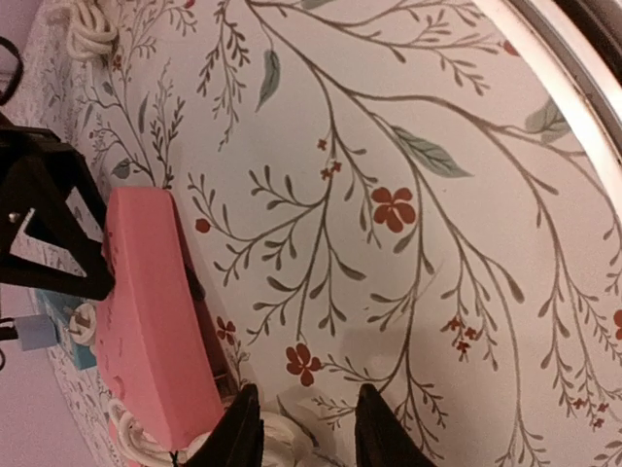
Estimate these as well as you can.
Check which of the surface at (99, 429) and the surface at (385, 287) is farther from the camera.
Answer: surface at (99, 429)
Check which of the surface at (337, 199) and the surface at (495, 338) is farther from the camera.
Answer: surface at (337, 199)
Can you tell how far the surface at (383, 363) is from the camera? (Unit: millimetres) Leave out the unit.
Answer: 116
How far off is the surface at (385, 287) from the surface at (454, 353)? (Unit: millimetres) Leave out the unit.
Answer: 35
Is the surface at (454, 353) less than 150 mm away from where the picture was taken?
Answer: Yes
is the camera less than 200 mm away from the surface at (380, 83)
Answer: Yes
